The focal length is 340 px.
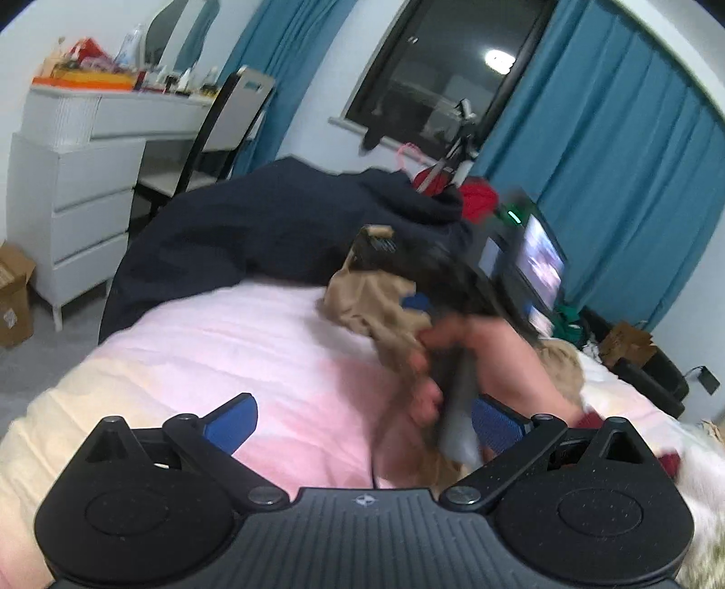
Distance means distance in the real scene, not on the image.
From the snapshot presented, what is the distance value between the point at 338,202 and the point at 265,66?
5.482ft

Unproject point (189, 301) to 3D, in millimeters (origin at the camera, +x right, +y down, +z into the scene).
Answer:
(-200, -12, 354)

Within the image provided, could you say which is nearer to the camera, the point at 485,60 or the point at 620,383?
the point at 620,383

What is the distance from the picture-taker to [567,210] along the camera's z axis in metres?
1.566

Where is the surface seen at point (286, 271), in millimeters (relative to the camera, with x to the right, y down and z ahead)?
(-99, -52, 424)

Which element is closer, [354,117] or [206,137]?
[206,137]

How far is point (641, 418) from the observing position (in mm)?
667

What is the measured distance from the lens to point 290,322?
383mm

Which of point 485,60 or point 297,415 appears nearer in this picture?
point 297,415

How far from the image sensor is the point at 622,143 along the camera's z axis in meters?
1.307

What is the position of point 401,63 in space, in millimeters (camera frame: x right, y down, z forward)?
(214, -1429, 1570)

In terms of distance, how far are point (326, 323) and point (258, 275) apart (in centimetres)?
11.7

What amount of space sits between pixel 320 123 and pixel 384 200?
1.510 metres

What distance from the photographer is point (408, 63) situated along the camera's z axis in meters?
1.566

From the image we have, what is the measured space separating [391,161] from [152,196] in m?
1.222

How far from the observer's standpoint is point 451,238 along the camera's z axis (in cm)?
54.6

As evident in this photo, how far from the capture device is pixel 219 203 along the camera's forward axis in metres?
0.366

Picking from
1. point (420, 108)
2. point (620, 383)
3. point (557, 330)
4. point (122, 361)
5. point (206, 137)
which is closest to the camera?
point (122, 361)

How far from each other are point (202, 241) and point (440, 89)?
1834 millimetres

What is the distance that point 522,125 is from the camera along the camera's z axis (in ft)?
4.627

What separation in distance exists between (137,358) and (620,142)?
2.175 m

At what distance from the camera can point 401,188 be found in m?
0.512

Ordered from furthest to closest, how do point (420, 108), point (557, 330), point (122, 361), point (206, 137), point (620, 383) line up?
point (420, 108), point (557, 330), point (206, 137), point (620, 383), point (122, 361)
